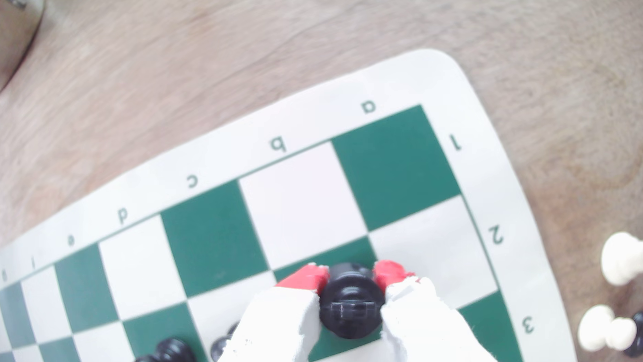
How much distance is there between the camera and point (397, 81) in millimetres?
157

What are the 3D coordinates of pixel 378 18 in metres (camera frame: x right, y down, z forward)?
(0.024, -0.069, 0.165)

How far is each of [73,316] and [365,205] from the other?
0.480ft

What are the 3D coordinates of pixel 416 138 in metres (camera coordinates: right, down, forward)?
(0.035, -0.016, 0.152)

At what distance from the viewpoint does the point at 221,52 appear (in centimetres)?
17.3

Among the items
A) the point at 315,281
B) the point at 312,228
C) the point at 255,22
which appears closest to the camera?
the point at 315,281

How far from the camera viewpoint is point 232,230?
6.10 inches

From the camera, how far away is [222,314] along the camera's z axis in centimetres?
14.9

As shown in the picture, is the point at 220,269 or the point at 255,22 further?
the point at 255,22

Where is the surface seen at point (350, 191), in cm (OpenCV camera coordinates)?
(1.0, 0.4, 15.1)

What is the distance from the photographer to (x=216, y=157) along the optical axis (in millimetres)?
162

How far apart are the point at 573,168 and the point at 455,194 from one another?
53 millimetres

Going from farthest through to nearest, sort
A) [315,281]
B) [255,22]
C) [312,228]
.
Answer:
[255,22] → [312,228] → [315,281]

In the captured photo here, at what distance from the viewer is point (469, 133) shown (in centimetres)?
14.9

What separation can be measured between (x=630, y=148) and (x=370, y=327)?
136 millimetres

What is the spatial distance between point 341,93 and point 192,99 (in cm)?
6.3

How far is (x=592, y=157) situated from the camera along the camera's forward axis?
0.14m

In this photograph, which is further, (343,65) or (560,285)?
(343,65)

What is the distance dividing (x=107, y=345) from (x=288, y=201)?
0.353 ft

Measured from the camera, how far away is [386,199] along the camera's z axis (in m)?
0.15

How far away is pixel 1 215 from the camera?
17.9 centimetres

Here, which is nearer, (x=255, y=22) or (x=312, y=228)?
(x=312, y=228)

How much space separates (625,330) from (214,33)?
0.21m
